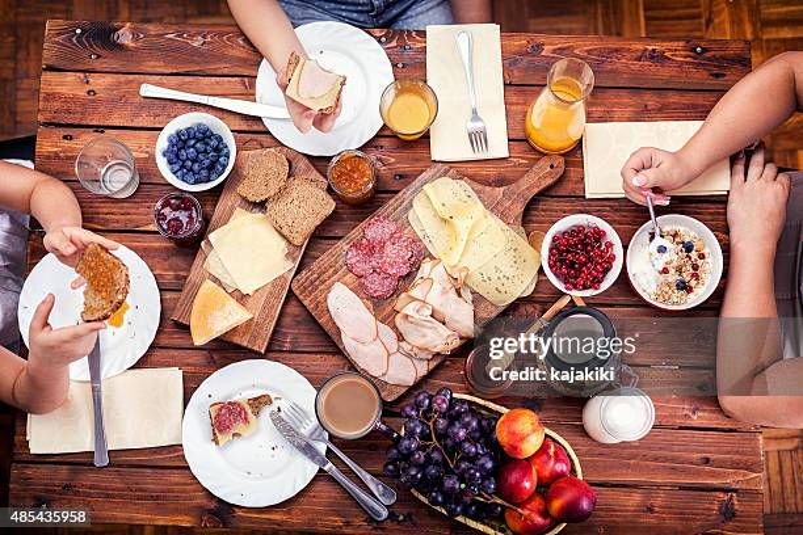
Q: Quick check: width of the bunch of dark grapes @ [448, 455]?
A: 0.16 meters
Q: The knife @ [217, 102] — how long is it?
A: 0.23 meters
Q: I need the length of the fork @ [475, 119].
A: 0.19 meters
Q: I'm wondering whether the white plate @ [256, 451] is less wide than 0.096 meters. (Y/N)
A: N
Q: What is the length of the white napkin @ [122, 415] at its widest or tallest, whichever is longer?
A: 0.24 meters
